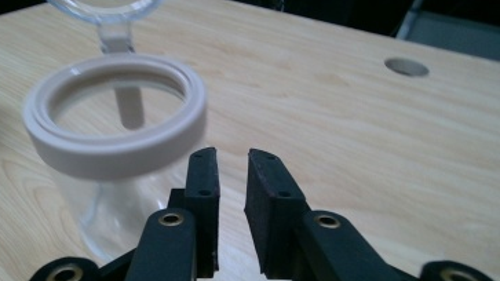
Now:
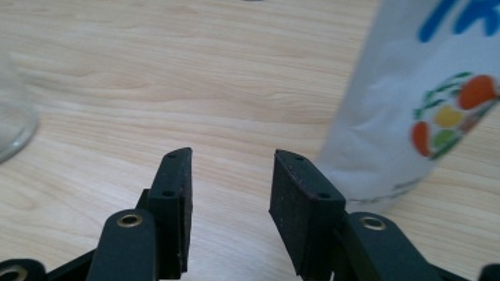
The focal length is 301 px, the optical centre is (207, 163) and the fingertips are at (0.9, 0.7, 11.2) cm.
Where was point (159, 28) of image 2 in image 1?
[310, 101]
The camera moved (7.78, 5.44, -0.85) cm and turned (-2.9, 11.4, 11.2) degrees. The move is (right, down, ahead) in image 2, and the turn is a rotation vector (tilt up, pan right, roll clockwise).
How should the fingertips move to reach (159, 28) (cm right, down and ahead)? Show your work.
Match in image 1: (310, 101)
Lens distortion: small
Corrected for the turn = (310, 101) rotated by (2.9, -11.4, -11.2) degrees = (233, 75)
Disparity in x = 233 - 159 = 74 px
Pixels from centre = 233 - 207 = 26 px
Depth = (focal length · move right - pixels from centre · move ahead) / disparity = (301 · 7.78 - 26 · (-0.85)) / 74 = (2341.78 - (-22.1)) / 74 = 2363.88 / 74 = 31.9 cm
Right of the camera ≈ -5.2 cm
Down from the camera ≈ -14.5 cm
From the fingertips = (right, down, depth) - fingertips = (-5.2, -14.5, 31.9) - (0.9, 0.7, 11.2) = (-6.1, -15.2, 20.7) cm
Between the fingers? no
